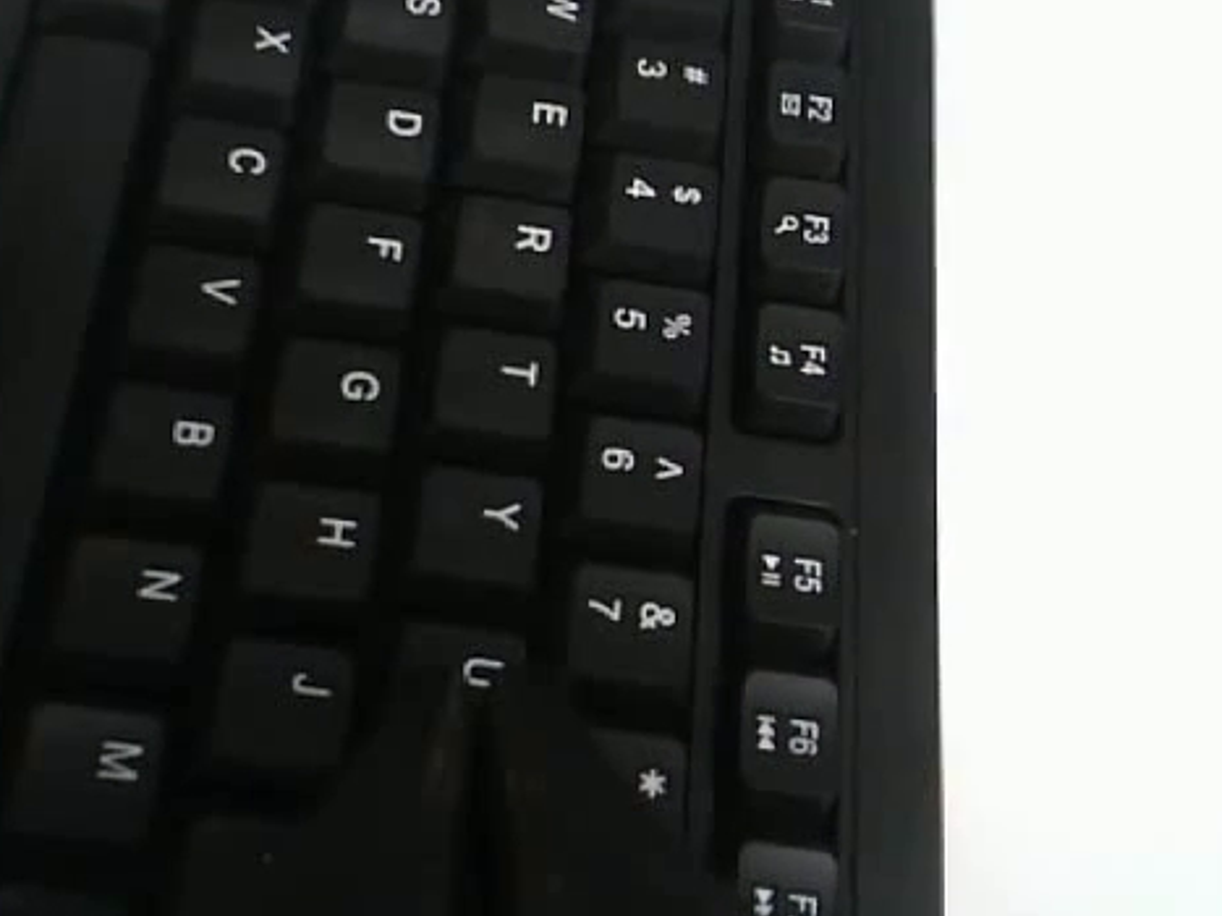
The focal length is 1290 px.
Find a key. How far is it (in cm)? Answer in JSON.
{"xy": [221, 176], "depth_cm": 16.3}
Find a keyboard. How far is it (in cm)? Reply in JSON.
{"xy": [333, 294], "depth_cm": 15.9}
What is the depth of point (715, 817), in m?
0.14
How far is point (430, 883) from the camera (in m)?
0.08
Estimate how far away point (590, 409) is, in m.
0.16
